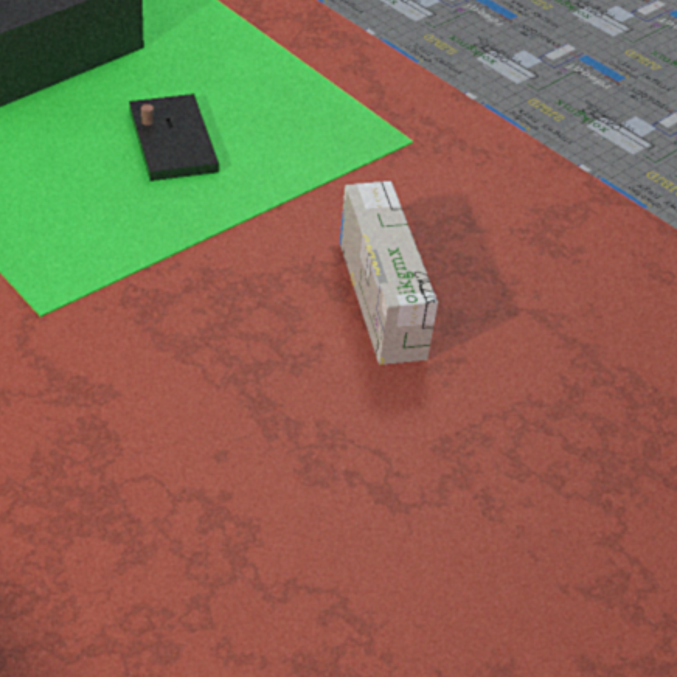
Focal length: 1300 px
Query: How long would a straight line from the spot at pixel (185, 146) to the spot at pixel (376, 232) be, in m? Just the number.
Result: 0.23
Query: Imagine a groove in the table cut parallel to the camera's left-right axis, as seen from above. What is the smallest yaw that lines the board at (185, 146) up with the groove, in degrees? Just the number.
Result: 74
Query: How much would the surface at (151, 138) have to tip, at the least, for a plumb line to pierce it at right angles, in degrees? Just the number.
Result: 0
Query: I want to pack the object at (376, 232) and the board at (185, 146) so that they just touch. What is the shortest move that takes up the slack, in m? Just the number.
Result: 0.13
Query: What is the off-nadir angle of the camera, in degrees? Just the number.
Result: 45
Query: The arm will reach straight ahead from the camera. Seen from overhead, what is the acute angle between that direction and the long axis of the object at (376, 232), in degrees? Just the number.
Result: 16
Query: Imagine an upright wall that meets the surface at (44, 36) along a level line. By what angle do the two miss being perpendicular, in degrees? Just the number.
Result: 90
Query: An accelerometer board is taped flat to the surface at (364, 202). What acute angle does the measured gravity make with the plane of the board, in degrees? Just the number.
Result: 90
